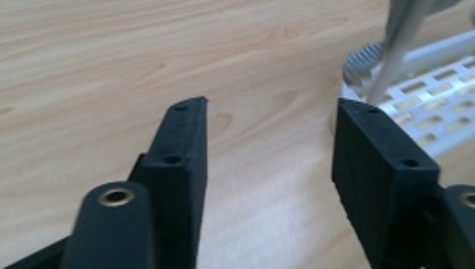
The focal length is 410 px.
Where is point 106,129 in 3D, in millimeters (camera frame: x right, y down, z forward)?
(-75, -3, 232)

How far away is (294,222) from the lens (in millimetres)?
204

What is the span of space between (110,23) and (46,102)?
90mm

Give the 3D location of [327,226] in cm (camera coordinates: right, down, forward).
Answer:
(4.4, 4.5, 20.5)

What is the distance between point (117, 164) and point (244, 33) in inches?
5.84

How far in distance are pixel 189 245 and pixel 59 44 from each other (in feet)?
0.804

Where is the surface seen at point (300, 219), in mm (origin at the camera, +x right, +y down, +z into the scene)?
(31, 42, 206)

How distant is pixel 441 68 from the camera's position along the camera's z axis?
0.280m

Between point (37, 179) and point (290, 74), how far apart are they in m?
0.170

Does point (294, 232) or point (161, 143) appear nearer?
point (161, 143)

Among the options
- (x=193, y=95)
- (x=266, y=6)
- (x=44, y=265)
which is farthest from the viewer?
(x=266, y=6)

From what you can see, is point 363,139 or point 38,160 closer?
point 363,139

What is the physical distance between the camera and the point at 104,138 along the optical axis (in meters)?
0.228

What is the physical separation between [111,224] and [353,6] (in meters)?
0.338

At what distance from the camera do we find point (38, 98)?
9.54 inches

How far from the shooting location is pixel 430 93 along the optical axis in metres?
0.262

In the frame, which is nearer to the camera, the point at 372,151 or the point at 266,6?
the point at 372,151

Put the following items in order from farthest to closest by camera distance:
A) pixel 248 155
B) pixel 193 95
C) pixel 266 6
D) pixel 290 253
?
pixel 266 6 > pixel 193 95 > pixel 248 155 > pixel 290 253

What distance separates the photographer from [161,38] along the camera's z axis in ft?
0.964

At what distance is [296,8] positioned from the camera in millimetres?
340

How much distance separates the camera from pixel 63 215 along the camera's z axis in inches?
7.65

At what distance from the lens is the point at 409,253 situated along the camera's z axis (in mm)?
77
